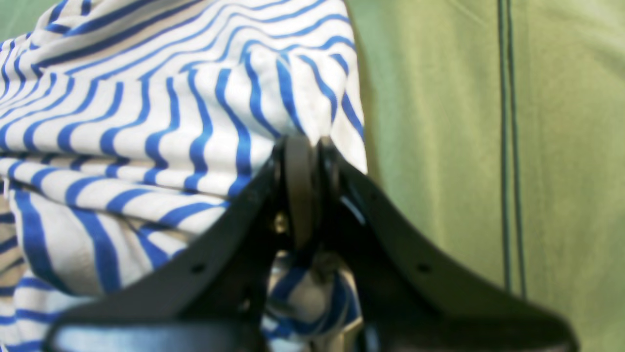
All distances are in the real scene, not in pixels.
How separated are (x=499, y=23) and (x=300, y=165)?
15.3cm

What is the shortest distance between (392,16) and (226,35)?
100 mm

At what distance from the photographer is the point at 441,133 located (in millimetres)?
138

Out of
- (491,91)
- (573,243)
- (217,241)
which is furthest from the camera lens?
(491,91)

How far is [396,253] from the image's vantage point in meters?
0.062

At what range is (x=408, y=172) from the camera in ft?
0.439

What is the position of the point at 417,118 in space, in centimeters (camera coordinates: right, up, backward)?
(5.5, 3.1, -14.2)

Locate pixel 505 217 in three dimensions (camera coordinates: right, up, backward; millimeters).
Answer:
(89, -19, -123)

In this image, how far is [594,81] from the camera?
0.139 metres

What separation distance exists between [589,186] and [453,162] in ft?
0.204

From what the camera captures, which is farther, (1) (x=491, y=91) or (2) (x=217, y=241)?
(1) (x=491, y=91)

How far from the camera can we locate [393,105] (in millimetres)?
145

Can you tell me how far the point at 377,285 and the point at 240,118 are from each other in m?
0.101

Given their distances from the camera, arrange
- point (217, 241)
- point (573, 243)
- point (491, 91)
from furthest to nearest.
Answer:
point (491, 91) → point (573, 243) → point (217, 241)

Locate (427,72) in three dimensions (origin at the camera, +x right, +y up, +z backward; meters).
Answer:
(0.064, 0.058, -0.150)

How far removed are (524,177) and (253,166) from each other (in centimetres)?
13.1

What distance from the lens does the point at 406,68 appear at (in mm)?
151

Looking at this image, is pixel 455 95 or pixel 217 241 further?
pixel 455 95

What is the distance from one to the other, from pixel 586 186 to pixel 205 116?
0.189 m

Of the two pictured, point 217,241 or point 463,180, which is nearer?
point 217,241

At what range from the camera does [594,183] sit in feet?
0.409

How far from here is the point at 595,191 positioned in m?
0.123

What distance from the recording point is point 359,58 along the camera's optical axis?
15.6 cm
